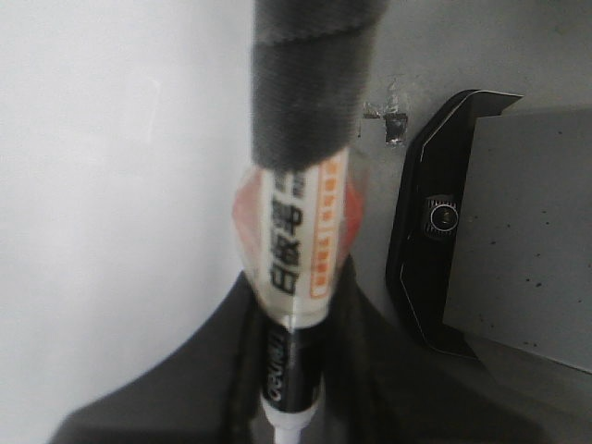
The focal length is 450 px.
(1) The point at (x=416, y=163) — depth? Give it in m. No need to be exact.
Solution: 0.94 m
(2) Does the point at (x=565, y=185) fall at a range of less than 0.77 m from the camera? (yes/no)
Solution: yes
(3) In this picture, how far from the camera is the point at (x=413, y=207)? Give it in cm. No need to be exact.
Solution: 93 cm
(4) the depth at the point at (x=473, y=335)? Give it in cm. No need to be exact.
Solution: 74 cm
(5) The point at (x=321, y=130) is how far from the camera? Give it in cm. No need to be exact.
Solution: 8 cm
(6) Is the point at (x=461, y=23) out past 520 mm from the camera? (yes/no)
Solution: yes
